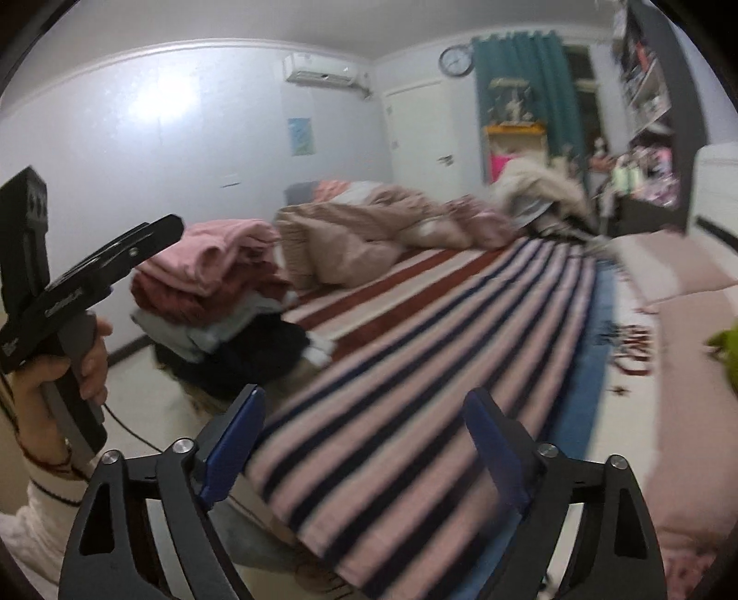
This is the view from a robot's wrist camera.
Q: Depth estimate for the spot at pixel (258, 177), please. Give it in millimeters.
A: It's 2266 millimeters away.
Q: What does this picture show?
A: It shows a lived-in bedroom with a striped bed, seen from behind a two-jawed gripper.
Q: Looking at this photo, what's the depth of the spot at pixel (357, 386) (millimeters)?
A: The depth is 483 millimeters.
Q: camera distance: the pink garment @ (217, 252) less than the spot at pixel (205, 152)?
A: Yep
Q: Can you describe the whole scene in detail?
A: A bedroom is seen through a wide-angle lens, with a large bed covered in striped fabric and a rumpled quilt heaped toward its far end. A pile of folded cloth sits on the left near a hand holding a black device, and gripper jaws reach in from the bottom. In the background are pale walls, a white door, an air conditioner, a round clock and a teal curtain.
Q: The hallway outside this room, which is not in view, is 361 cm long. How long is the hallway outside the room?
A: The hallway is 361 cm long.
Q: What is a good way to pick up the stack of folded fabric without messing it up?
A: Support it from underneath and keep it level.
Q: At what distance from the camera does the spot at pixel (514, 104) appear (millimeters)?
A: Somewhere near 1909 millimeters.
